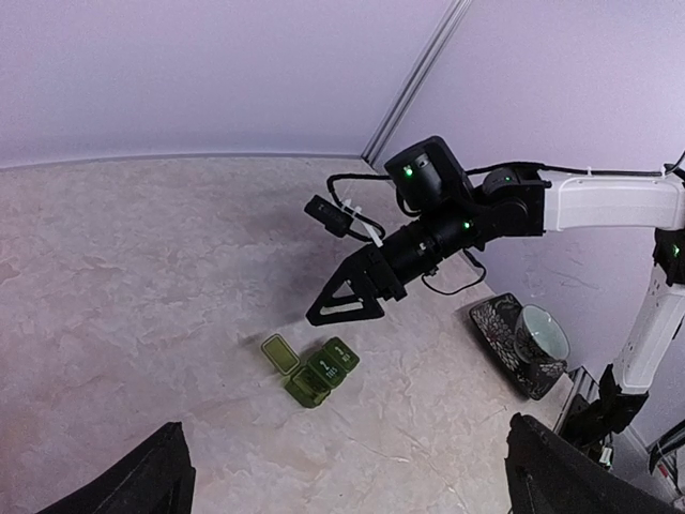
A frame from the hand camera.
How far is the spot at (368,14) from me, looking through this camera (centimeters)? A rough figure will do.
63 cm
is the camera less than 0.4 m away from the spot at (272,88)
no
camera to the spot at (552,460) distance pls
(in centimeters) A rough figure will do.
7 cm
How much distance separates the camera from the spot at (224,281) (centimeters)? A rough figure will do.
44 cm
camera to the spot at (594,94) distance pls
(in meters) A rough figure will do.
0.59 m
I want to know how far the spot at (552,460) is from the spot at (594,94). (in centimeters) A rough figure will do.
78 cm
